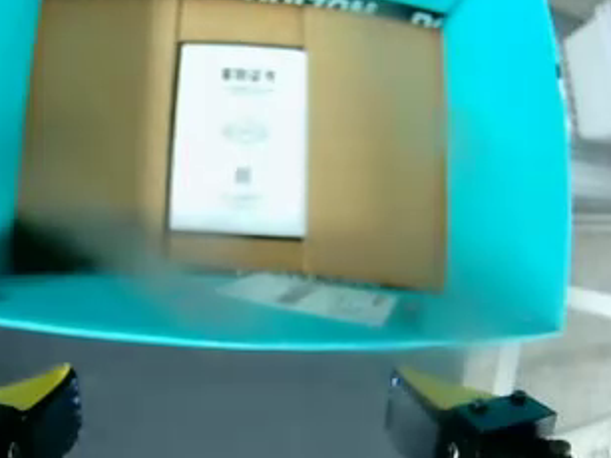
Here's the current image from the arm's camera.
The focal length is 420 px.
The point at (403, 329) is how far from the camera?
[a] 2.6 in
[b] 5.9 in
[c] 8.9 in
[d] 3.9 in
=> c
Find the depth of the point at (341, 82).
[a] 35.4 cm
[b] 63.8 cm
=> a
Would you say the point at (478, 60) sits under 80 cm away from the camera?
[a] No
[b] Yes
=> b
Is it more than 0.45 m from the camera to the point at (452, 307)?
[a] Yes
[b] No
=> b
